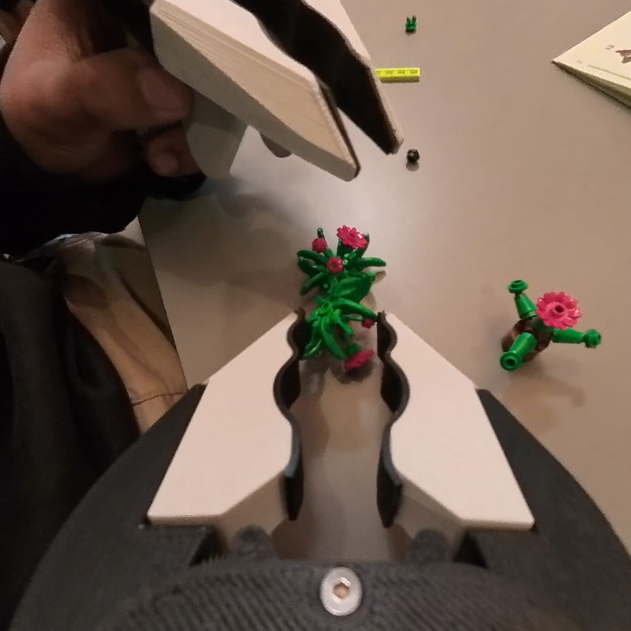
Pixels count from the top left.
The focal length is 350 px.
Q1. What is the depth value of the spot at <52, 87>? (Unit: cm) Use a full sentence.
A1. In camera coordinates, the spot at <52, 87> has a depth of 15.4 centimeters.

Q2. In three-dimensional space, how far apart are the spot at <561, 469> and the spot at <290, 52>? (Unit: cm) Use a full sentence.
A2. Measured point to point, the spot at <561, 469> and the spot at <290, 52> are 14.8 centimeters apart.

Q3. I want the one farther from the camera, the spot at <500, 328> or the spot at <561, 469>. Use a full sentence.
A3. Comparing the spot at <561, 469> and the spot at <500, 328>, the more distant object is the spot at <500, 328>.

